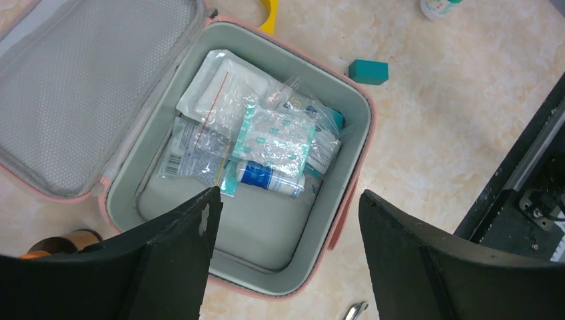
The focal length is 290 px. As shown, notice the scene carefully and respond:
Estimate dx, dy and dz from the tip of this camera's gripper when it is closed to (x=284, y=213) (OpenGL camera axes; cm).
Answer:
(-0.3, -5.0, -22.6)

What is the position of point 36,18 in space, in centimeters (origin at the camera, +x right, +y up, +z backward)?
(-28.7, 16.2, -32.6)

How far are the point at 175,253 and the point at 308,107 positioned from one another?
306 millimetres

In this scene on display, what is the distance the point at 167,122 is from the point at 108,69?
0.258ft

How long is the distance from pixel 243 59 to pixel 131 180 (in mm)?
198

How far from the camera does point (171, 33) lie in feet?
0.95

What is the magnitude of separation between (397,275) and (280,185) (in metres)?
0.26

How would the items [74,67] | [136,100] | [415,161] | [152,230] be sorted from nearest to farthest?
[152,230]
[136,100]
[74,67]
[415,161]

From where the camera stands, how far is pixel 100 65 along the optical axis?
0.30 metres

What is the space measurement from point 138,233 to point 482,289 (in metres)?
0.09

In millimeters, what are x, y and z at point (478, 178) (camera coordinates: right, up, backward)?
(301, -29, -449)

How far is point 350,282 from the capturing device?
39.2 centimetres

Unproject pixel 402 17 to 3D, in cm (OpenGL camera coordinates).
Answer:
(18.3, 22.5, -45.2)

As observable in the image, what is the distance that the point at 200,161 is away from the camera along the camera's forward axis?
1.130 feet

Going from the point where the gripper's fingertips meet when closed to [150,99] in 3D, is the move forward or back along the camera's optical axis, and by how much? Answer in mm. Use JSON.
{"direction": "forward", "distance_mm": 132}

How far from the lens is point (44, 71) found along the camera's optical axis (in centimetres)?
30.4

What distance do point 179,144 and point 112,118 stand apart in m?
0.08

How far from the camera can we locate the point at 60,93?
296 millimetres

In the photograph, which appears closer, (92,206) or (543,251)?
(92,206)

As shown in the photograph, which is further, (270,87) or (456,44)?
(456,44)

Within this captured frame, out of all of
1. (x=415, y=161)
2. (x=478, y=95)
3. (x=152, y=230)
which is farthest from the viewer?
(x=478, y=95)

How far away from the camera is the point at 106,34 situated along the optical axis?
1.013 ft

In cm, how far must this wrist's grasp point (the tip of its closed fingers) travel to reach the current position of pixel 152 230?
7.3

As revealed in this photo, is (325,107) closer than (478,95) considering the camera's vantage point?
Yes

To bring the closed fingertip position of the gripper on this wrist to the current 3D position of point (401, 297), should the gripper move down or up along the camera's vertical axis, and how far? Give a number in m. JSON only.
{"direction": "down", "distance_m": 0.025}

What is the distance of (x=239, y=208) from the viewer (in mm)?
365

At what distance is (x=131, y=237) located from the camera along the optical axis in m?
0.08
